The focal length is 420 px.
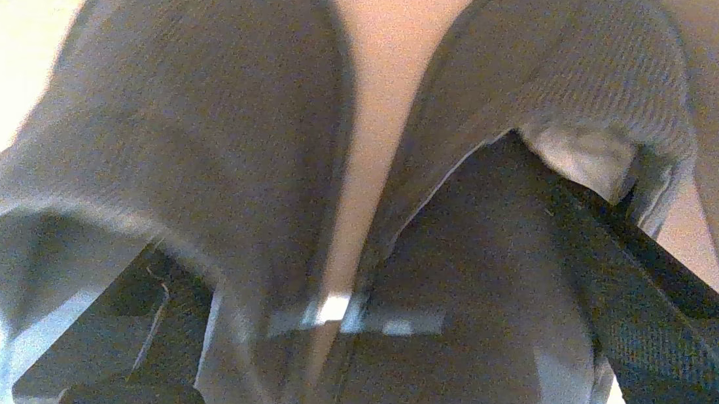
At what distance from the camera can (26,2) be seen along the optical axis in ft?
0.516

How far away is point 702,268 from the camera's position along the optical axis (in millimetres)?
146

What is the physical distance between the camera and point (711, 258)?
0.148 metres

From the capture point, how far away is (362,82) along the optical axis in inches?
6.57

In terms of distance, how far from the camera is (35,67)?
154mm

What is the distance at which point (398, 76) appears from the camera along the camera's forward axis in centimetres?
16.8
